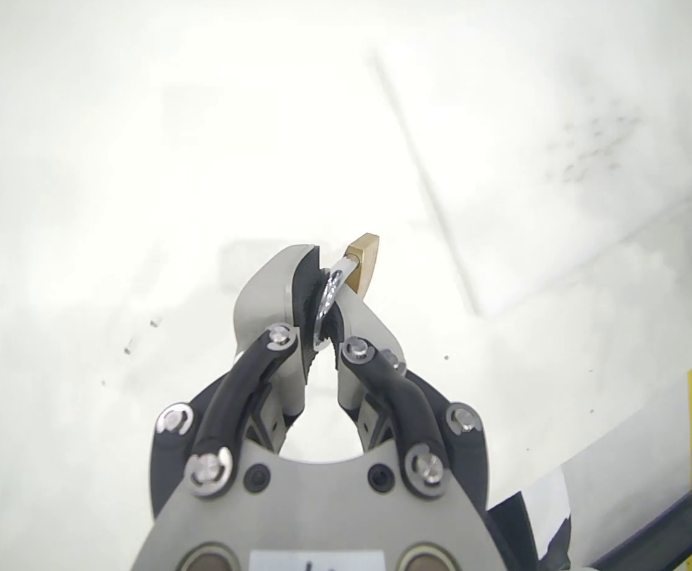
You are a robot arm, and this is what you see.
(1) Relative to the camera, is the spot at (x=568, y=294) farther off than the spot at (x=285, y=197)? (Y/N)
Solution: Y
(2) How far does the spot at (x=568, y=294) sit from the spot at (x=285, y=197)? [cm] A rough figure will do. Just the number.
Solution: 24
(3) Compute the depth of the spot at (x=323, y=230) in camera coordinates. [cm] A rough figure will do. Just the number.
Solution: 19
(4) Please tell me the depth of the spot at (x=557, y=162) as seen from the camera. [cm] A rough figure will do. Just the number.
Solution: 23
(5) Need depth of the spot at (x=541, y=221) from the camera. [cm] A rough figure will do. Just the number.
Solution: 23
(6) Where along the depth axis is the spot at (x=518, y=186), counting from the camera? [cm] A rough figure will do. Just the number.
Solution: 22
